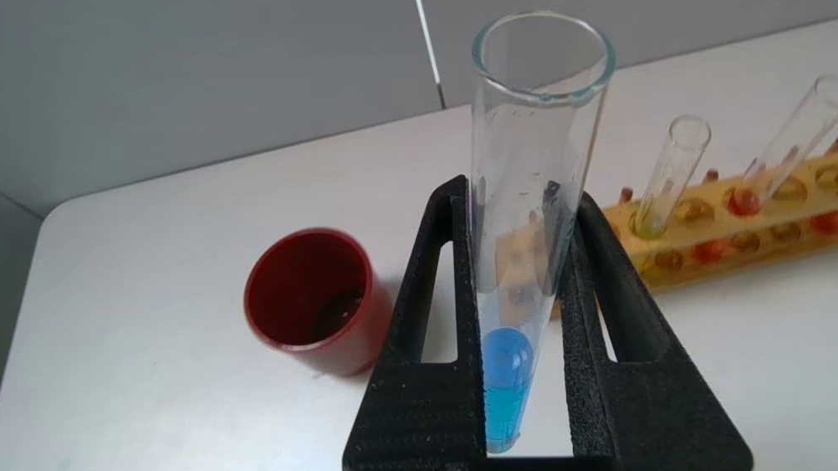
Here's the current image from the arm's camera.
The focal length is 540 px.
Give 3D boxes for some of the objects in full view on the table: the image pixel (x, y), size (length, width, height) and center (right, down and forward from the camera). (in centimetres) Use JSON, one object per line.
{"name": "red cup", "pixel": [315, 296], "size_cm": [8.4, 8.0, 9.2], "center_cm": [-5.9, 5.2, 38.1]}

